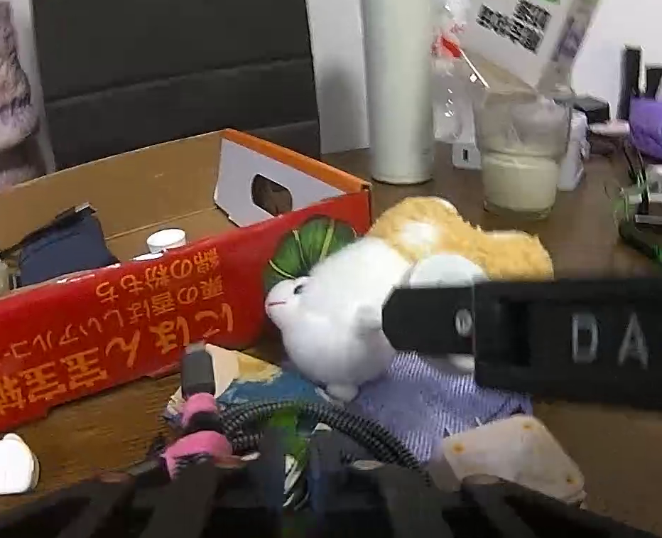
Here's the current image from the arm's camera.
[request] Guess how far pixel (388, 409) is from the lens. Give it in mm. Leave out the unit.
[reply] 220
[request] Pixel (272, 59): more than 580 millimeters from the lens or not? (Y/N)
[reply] N.
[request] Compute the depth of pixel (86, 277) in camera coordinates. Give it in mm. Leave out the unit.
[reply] 212
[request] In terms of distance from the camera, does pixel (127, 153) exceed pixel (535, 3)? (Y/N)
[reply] Y.
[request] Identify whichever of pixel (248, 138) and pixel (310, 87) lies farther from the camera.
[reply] pixel (310, 87)
